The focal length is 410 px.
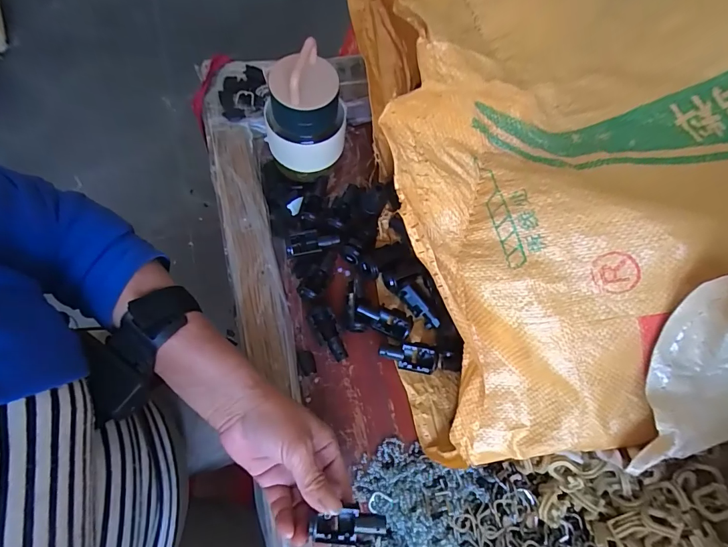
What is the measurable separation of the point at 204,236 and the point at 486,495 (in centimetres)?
104.8

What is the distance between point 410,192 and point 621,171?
6.36 inches

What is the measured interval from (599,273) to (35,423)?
34.3 cm

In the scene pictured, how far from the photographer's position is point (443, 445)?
0.359 m

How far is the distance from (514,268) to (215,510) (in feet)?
1.443

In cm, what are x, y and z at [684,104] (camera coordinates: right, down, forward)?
(24.5, -12.9, 32.5)

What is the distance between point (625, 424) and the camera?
0.958 ft

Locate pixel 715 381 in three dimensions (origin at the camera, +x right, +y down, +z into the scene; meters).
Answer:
(0.235, 0.073, 0.280)

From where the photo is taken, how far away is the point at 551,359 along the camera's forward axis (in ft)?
0.941

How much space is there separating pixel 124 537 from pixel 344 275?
278 millimetres

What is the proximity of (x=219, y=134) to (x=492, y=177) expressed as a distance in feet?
0.989

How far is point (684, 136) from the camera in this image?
1.050 feet

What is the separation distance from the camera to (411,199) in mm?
273

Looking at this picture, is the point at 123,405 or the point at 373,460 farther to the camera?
the point at 373,460

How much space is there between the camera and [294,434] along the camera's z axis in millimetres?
279

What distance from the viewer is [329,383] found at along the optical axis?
0.372m

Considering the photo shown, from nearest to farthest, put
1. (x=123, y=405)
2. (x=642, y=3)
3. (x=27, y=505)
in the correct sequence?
(x=27, y=505) < (x=123, y=405) < (x=642, y=3)

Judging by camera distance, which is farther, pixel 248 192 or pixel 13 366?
pixel 248 192

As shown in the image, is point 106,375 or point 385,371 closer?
point 106,375

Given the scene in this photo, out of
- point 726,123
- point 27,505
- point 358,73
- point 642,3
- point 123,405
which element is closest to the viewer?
point 27,505

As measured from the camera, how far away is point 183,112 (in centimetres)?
139.2

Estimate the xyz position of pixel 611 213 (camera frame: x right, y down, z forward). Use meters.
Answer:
(0.159, -0.039, 0.270)

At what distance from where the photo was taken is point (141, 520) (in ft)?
0.998
